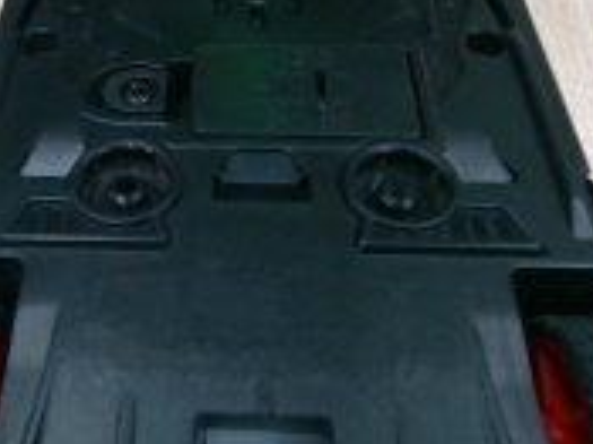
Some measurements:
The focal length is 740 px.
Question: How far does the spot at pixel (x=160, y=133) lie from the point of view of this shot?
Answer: Its depth is about 77mm.

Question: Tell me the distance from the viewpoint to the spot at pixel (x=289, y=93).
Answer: Around 81mm.

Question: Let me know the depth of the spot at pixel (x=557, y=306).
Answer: 75mm or so.

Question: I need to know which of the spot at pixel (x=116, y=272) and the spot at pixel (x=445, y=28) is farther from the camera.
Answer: The spot at pixel (x=445, y=28) is the farther one.

